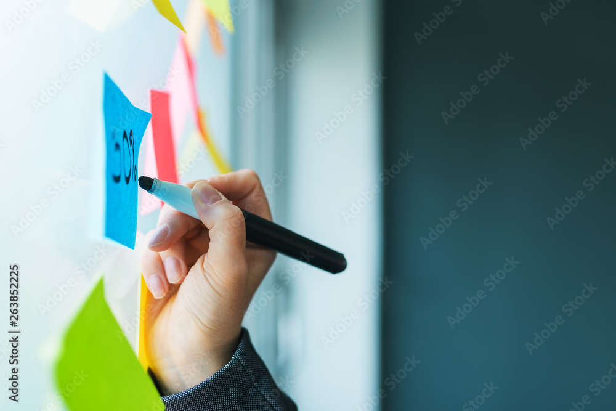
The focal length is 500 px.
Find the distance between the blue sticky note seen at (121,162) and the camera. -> ~21 centimeters
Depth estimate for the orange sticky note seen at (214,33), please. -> ~37 centimeters
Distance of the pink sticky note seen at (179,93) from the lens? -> ~31 centimeters
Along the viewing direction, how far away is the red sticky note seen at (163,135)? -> ~28 centimeters
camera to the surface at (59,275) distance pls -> ~19 centimeters
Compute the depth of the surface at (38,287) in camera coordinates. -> ~18 centimeters
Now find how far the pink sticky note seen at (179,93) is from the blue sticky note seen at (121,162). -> ~11 centimeters
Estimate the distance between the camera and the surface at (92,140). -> ~20 centimeters
